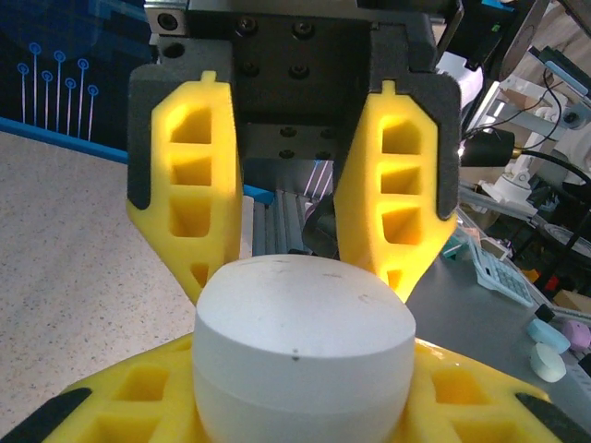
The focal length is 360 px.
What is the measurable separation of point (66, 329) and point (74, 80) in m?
0.472

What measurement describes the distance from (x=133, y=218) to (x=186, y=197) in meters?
0.014

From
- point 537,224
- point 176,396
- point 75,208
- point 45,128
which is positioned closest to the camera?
point 176,396

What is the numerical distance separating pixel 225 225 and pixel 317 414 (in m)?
0.052

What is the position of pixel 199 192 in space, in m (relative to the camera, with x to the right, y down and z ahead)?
(-0.024, -0.007, 0.091)

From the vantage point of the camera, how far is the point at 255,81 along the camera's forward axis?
4.70 inches

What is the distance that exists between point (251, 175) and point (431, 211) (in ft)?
2.151

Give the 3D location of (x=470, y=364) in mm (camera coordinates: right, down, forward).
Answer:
(35, 28, 70)

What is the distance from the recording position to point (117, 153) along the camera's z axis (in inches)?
26.44

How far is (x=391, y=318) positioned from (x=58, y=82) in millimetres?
740

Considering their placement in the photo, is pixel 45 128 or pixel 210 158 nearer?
pixel 210 158

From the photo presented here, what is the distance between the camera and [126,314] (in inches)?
14.62

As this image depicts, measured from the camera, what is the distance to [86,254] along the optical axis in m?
0.422

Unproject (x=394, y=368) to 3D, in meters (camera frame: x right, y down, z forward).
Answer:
(0.016, 0.024, 0.057)

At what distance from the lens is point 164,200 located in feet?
0.297

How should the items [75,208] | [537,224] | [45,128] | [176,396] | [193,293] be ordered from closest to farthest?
[176,396] → [193,293] → [75,208] → [45,128] → [537,224]

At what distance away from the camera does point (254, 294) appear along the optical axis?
0.065m

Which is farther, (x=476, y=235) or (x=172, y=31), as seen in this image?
(x=476, y=235)

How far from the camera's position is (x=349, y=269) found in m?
0.081

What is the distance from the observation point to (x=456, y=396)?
0.069m

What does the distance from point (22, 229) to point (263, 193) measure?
41.4 centimetres

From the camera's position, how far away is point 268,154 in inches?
6.00

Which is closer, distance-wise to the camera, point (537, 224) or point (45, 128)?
point (45, 128)
